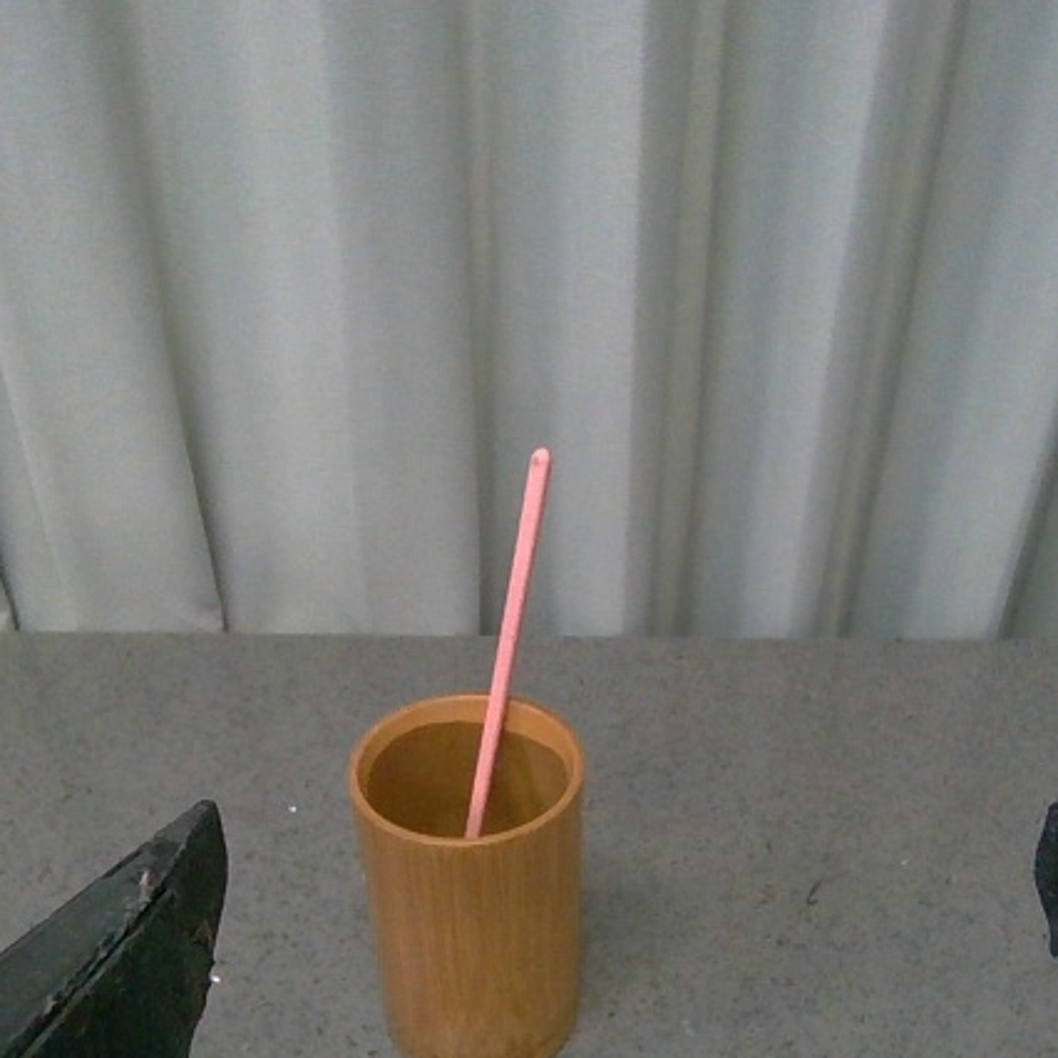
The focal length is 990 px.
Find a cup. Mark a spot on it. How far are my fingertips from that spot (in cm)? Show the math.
Where the fingertips would meet: at (609, 830), depth ≈ 10.0 cm
Cup: at (473, 917), depth ≈ 33.0 cm
Ahead = object depth - fingertip depth = 33.0 - 10.0 = 23.0 cm
Right of the fingertips ≈ -2.7 cm
Down from the fingertips ≈ 8.1 cm
Straight-line distance = √(ahead² + right² + down²) = √(23.0² + (-2.7)² + 8.1²) = 24.5 cm
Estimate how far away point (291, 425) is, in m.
0.60
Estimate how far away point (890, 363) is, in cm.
62.0
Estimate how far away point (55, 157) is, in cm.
50.2
